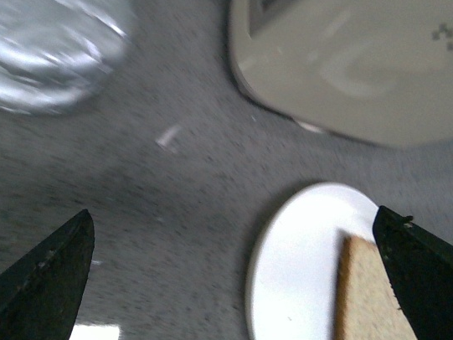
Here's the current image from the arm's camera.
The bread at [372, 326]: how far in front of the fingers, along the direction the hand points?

About 8.8 cm.

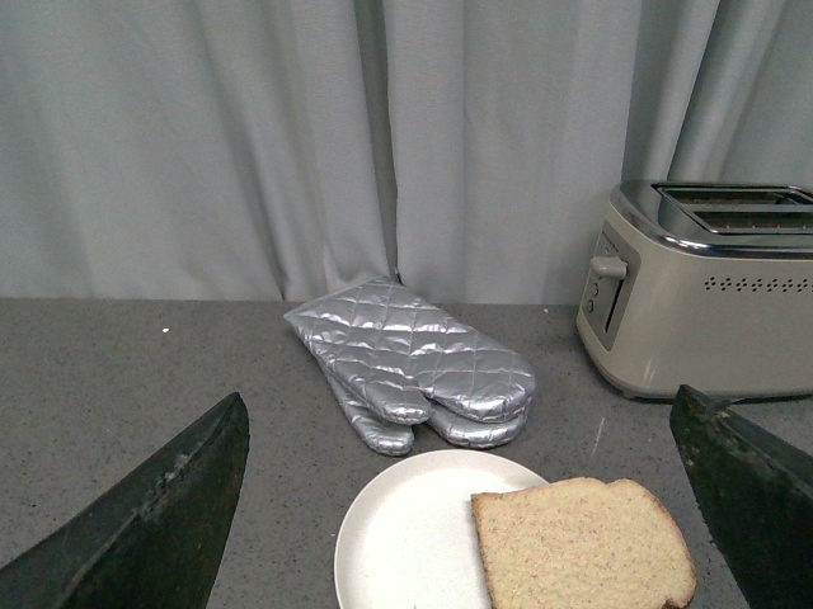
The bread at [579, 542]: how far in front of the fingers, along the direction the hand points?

About 15.0 cm.

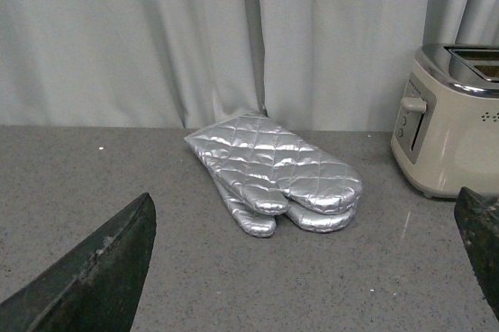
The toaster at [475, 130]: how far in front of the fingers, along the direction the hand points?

About 30.9 cm.

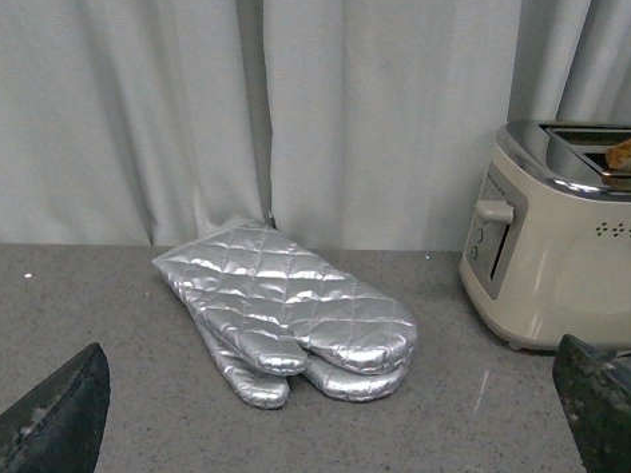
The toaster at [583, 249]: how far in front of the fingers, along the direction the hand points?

About 30.8 cm.

